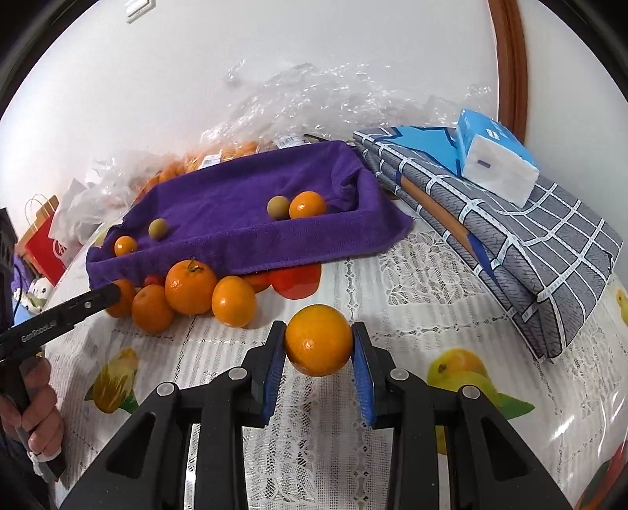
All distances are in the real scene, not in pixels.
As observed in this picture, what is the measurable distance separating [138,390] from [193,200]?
0.927ft

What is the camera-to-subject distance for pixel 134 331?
0.545ft

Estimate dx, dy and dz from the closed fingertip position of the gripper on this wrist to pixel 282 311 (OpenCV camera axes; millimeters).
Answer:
(-27, -5, 37)

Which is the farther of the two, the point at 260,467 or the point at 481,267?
the point at 481,267

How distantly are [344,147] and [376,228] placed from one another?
17.7 centimetres

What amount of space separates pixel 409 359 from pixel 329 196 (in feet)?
0.61

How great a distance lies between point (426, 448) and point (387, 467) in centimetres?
6.3

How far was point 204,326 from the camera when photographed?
16.3cm

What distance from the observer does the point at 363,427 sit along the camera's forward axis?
102 millimetres

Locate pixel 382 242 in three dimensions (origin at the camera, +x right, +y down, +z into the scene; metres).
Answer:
(0.049, -0.019, 0.184)

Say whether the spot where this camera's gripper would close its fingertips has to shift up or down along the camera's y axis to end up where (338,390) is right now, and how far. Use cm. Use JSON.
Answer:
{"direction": "down", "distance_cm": 3.1}

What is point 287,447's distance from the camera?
98 mm

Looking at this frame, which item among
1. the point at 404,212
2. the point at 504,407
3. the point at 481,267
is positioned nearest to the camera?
the point at 504,407

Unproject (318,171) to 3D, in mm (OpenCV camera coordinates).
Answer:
(0, -122, 292)

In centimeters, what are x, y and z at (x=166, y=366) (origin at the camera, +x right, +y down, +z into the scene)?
(-11.1, 7.2, 14.0)

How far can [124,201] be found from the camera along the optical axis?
1.156 feet

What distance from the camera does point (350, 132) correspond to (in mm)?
352

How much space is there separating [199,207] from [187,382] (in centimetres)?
24.0

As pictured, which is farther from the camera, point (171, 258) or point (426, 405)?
point (171, 258)

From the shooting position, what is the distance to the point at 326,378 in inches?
5.02

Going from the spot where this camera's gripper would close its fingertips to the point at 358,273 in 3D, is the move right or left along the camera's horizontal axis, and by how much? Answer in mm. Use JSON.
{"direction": "right", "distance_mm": 29}

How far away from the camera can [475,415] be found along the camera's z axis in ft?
0.17

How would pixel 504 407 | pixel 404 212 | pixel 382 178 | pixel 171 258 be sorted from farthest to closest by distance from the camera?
pixel 382 178
pixel 404 212
pixel 171 258
pixel 504 407

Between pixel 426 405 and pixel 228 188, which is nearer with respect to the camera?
pixel 426 405

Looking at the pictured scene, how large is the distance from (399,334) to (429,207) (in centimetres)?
11.9

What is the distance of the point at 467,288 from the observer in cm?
15.3

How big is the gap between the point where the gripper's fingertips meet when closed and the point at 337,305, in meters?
0.04
